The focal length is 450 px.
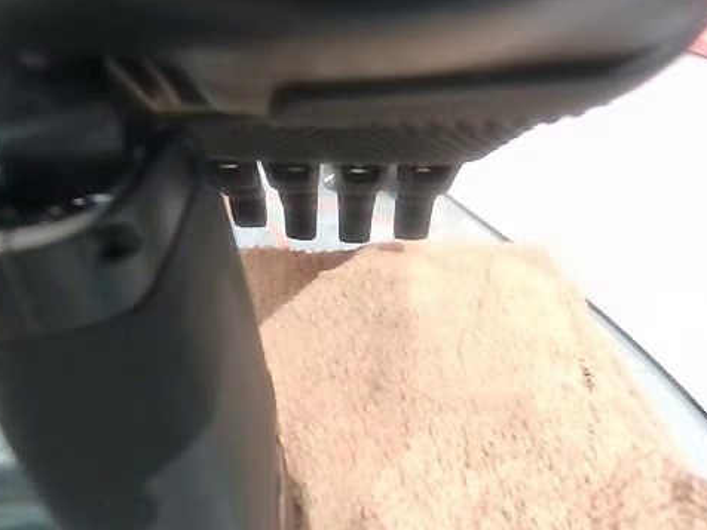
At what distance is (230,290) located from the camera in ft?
0.227

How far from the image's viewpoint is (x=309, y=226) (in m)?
0.130

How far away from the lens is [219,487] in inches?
2.95

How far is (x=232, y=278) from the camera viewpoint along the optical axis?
7.0 centimetres

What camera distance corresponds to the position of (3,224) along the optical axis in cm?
5.0

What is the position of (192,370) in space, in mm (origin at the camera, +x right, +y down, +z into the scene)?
(-23, 15, 63)

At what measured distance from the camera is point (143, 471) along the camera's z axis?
0.067 meters

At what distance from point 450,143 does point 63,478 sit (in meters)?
0.081

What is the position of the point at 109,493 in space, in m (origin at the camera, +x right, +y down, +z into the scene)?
(-0.038, 0.036, 0.067)

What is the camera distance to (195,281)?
6.1 centimetres

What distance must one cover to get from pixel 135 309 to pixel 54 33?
3.2cm

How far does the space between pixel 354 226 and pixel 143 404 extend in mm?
78

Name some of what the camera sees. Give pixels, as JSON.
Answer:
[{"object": "tan cloth", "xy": [473, 420]}]

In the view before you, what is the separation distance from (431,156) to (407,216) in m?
0.045

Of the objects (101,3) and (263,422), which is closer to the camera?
(101,3)

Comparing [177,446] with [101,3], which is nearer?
[101,3]

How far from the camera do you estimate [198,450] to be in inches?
2.71
